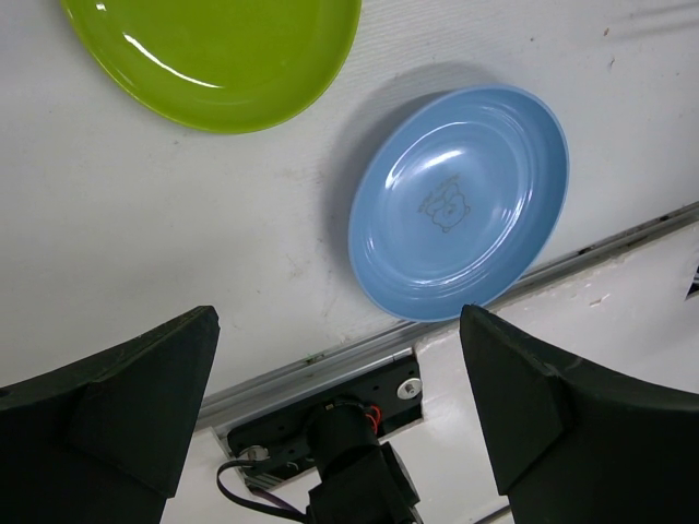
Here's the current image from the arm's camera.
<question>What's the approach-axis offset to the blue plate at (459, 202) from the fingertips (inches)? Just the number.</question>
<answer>7.2</answer>
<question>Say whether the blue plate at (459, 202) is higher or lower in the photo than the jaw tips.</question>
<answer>higher</answer>
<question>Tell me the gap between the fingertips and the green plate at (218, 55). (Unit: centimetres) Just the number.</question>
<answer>17.5</answer>
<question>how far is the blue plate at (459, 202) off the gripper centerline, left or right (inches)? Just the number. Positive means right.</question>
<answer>+3.7</answer>
